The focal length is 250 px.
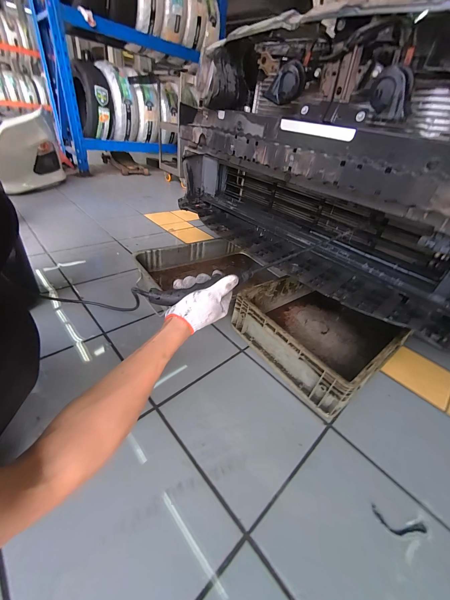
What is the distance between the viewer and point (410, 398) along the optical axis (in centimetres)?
72.6

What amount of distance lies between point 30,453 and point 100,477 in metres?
0.257

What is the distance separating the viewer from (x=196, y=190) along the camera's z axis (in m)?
1.017

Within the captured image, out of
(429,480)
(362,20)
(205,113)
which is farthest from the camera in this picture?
(205,113)

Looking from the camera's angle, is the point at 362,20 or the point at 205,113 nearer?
the point at 362,20

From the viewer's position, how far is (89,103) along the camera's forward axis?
2.060 meters

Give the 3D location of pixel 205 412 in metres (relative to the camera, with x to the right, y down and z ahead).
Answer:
(-0.049, 0.289, 0.631)

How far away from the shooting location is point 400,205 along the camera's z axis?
0.506m

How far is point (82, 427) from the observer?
0.317 metres

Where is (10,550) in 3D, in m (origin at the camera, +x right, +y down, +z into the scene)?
(-0.355, 0.414, 0.407)

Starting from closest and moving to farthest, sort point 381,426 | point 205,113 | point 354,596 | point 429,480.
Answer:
1. point 354,596
2. point 429,480
3. point 381,426
4. point 205,113

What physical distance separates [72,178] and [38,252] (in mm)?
1408

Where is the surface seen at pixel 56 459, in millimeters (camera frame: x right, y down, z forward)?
(-200, 188, 291)

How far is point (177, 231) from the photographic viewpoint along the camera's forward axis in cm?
150.8

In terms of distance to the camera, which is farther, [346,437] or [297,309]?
[297,309]

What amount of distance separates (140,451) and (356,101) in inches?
37.45

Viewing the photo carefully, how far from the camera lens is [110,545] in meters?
0.417

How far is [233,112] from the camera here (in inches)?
30.18

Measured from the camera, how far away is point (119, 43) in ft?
6.513

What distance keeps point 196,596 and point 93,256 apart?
1140mm

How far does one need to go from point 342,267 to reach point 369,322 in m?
0.389

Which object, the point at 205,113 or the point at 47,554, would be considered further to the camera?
the point at 205,113

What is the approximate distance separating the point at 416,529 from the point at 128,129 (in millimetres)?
2974
